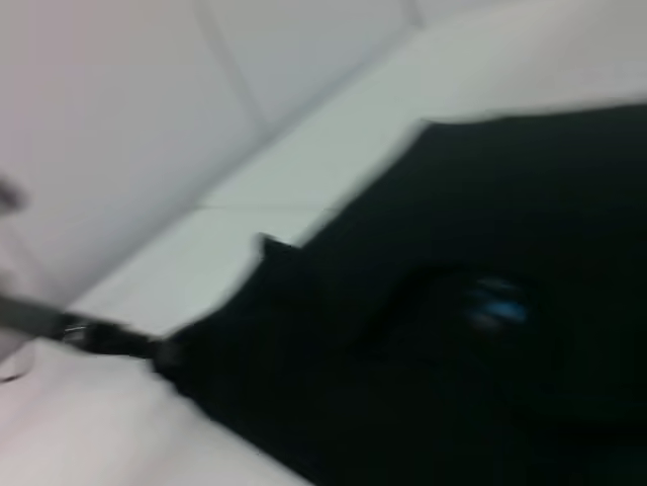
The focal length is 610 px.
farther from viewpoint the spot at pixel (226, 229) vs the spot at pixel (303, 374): The spot at pixel (226, 229)
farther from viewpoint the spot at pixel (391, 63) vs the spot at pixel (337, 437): The spot at pixel (391, 63)
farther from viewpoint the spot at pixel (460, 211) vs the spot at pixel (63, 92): The spot at pixel (63, 92)
